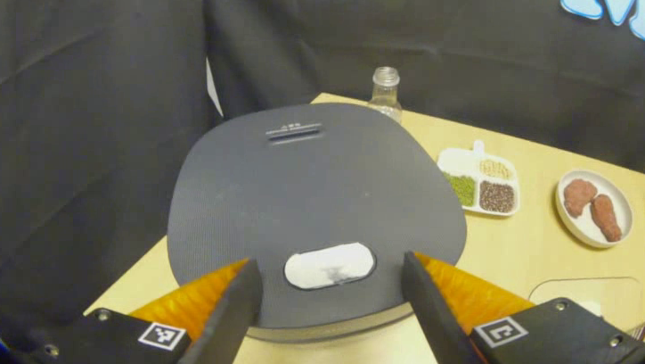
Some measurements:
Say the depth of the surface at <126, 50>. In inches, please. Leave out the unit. 20.9
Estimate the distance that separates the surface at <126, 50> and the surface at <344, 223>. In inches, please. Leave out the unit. 29.3
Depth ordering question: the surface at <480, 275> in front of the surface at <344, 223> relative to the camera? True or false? false
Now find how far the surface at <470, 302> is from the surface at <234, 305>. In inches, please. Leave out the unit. 4.1
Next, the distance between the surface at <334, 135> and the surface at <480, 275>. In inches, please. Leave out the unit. 11.6
